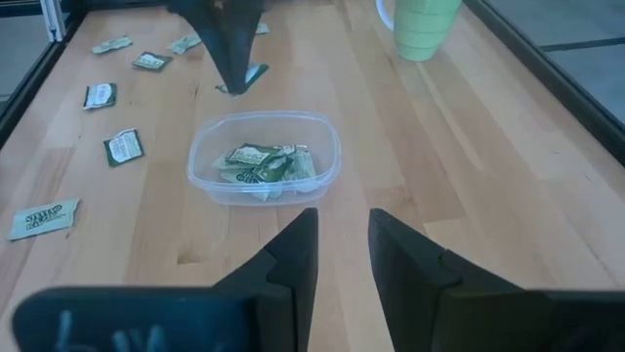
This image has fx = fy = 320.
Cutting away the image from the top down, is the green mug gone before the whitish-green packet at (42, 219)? yes
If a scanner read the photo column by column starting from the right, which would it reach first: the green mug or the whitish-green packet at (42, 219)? the green mug
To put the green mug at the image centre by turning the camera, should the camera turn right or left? right
